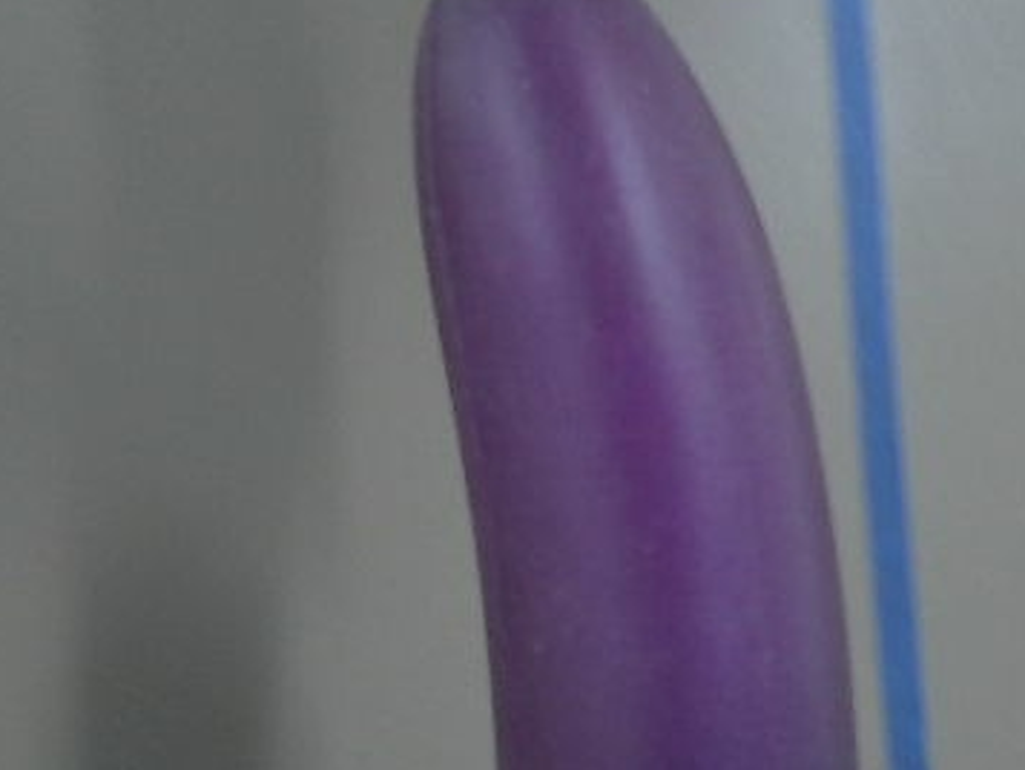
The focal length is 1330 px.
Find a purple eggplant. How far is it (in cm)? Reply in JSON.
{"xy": [633, 492], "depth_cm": 11.5}
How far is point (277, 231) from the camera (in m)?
0.28
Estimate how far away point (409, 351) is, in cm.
28.2
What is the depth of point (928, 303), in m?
0.30
